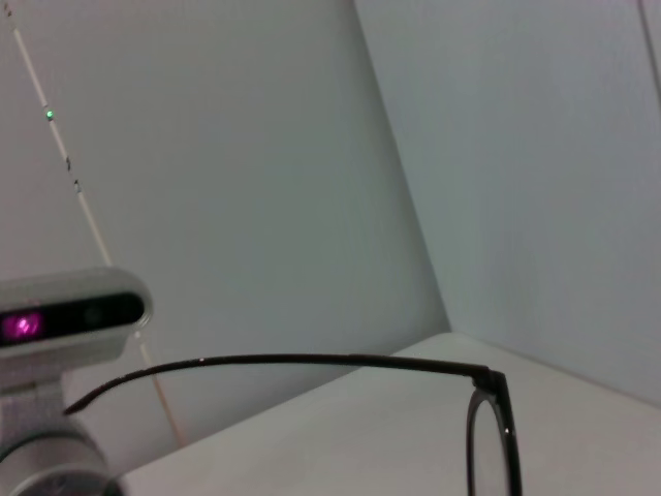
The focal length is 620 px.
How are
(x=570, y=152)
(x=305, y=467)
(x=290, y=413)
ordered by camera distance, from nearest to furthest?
1. (x=570, y=152)
2. (x=305, y=467)
3. (x=290, y=413)

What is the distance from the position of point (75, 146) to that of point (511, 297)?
49.0 cm

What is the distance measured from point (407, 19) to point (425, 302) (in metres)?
0.360

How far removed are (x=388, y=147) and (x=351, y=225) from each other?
11.0cm

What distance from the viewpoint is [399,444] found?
616mm

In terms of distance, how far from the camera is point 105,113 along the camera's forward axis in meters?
0.658

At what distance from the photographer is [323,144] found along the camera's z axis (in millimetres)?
754

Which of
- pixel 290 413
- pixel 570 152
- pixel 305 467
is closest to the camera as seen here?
pixel 570 152

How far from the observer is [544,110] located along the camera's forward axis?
52.5 cm

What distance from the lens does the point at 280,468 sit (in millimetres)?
636

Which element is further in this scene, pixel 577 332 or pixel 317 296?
pixel 317 296

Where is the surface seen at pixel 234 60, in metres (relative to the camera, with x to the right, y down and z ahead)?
(-0.114, -0.211, 0.701)

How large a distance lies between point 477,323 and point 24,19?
60.7 cm

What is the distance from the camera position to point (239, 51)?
0.702 m

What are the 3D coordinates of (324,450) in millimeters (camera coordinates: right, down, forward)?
(-13, 206, 646)

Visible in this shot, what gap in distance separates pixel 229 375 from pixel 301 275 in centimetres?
14.6

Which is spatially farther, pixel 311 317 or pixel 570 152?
pixel 311 317

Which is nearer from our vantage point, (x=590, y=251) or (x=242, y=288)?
(x=590, y=251)

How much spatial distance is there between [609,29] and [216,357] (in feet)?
1.721

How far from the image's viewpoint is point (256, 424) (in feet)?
2.463

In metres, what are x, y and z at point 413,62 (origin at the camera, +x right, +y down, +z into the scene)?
(0.083, -0.204, 0.686)

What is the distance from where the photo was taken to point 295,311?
768mm

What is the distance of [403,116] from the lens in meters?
0.755
